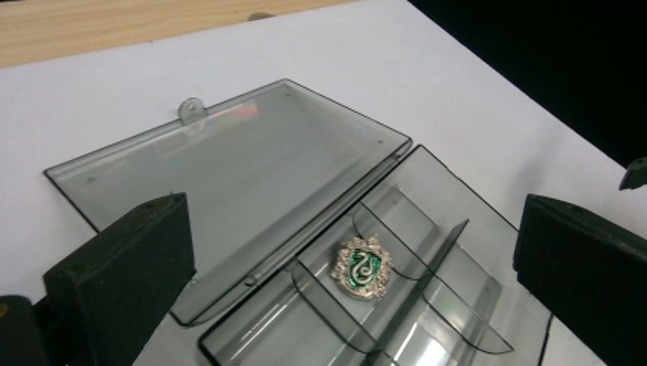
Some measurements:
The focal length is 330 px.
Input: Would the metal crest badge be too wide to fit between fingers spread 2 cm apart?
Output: Yes
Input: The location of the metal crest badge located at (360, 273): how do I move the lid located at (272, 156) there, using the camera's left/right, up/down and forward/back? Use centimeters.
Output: Right by 5.9 cm, down by 7.4 cm, back by 3.9 cm
